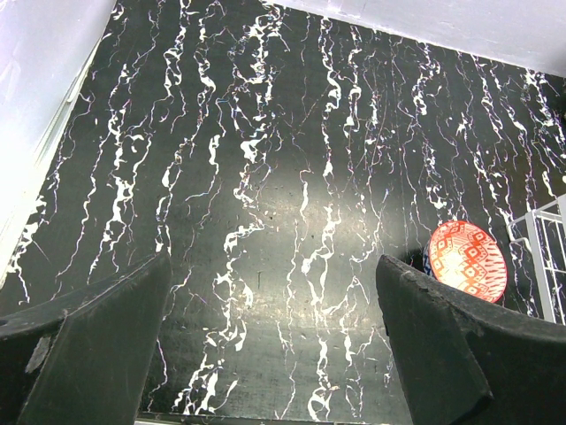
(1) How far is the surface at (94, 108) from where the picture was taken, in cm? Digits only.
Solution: 50
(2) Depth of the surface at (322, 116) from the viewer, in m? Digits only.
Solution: 0.58
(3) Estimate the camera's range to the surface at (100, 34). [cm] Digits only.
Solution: 55
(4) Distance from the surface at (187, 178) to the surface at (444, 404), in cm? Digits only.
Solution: 44
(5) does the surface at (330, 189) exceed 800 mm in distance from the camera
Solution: no
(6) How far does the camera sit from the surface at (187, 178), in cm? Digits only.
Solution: 48
